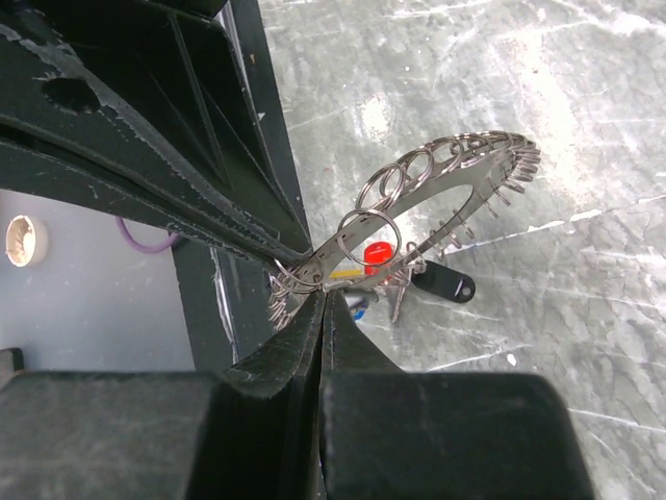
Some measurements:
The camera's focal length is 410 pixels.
pixel 489,348 camera distance: 29.3 cm.
true distance pixel 489,348 to pixel 42,201: 55.3 cm.
pixel 42,201 distance from lens: 51.7 cm.
nearer item, pixel 579,84 vs pixel 177,343: Pixel 579,84.
